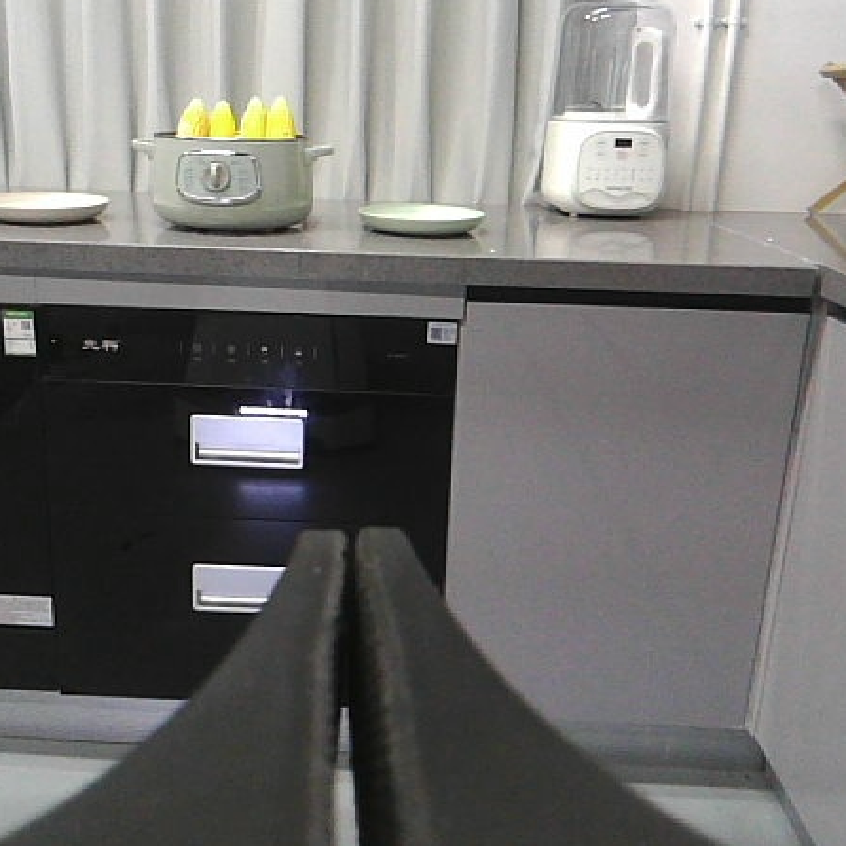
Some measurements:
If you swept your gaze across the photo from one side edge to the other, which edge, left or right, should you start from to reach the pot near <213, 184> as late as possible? right
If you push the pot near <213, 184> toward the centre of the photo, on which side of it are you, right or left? left
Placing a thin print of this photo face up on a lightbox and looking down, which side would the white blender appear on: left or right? right
